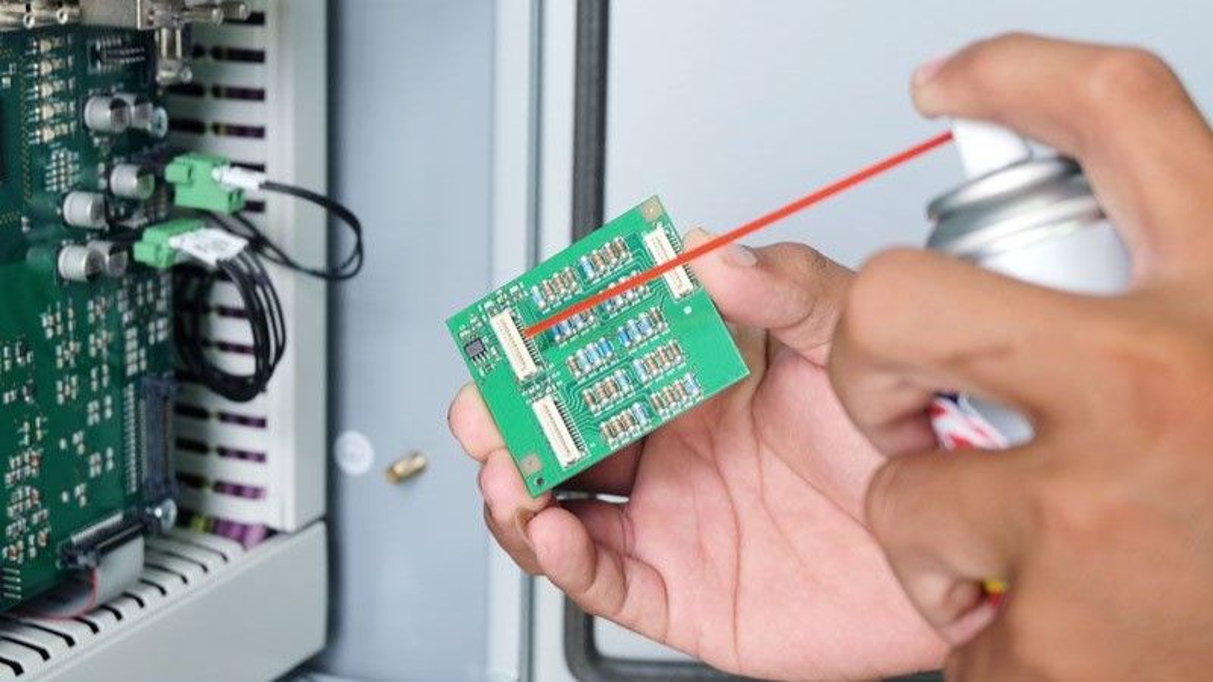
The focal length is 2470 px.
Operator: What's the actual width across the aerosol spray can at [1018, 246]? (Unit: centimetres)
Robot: 5.8
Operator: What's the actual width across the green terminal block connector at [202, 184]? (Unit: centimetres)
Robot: 2.4
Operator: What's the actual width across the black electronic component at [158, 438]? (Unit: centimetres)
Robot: 1.2
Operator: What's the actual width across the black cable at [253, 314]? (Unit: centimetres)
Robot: 4.5
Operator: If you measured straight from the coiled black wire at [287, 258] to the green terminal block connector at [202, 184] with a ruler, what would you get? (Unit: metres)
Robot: 0.050
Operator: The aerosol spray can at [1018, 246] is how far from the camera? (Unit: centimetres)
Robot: 70.4
